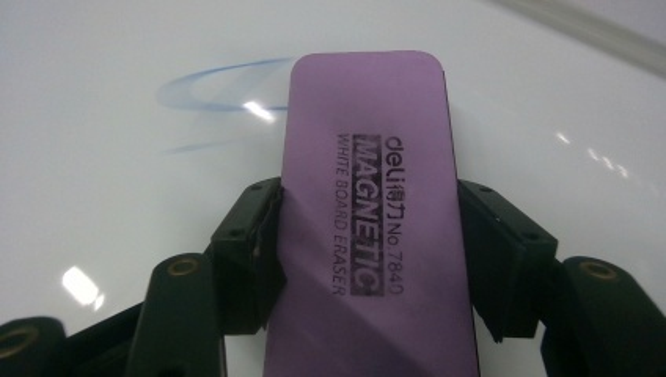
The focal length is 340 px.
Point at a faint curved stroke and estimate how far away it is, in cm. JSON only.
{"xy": [175, 96], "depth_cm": 14.3}
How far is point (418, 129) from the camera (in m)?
0.09
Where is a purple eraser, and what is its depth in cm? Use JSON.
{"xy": [371, 318], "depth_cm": 7.7}
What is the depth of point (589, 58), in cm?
14.9
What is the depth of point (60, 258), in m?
0.12
